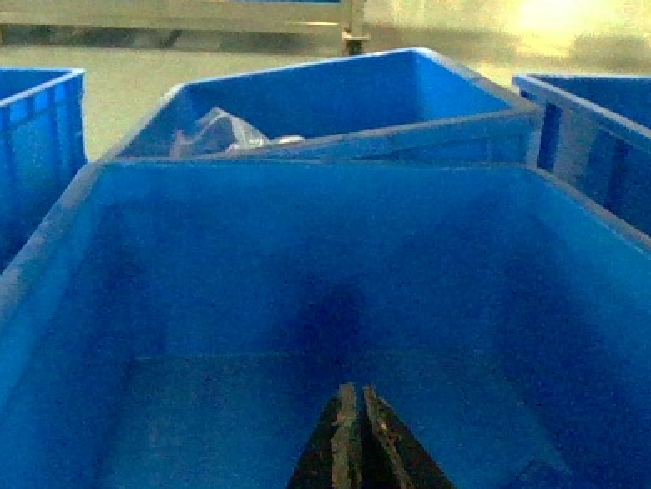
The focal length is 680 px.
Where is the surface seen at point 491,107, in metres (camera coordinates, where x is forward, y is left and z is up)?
(0.602, -0.145, 0.120)

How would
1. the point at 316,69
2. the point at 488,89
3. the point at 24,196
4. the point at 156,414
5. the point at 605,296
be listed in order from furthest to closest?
the point at 316,69 → the point at 24,196 → the point at 488,89 → the point at 156,414 → the point at 605,296

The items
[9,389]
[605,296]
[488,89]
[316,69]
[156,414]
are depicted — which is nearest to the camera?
[9,389]

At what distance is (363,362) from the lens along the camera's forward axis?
529 mm

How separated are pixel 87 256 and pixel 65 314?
6.2 centimetres

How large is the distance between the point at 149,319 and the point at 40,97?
0.40 metres

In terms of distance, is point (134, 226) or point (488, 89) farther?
point (488, 89)

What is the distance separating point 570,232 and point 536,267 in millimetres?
48

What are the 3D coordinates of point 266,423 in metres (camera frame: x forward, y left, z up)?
(0.459, 0.041, -0.124)

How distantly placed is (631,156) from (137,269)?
45.8cm

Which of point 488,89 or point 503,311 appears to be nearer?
point 503,311

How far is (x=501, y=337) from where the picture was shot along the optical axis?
522mm

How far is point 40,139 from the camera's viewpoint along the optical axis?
786 millimetres

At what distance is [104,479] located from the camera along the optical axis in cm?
40.3

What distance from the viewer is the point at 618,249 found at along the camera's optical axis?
37.7 cm

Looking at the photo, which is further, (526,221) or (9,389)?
(526,221)

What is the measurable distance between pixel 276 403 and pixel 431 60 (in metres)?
0.52

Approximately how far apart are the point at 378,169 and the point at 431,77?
37.8 centimetres

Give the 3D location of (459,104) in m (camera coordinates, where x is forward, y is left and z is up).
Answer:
(0.707, -0.138, 0.145)

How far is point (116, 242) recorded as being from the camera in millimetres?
473

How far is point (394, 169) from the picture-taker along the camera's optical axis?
0.50m

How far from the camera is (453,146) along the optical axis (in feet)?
1.73

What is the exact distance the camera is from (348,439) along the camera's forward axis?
0.281 ft
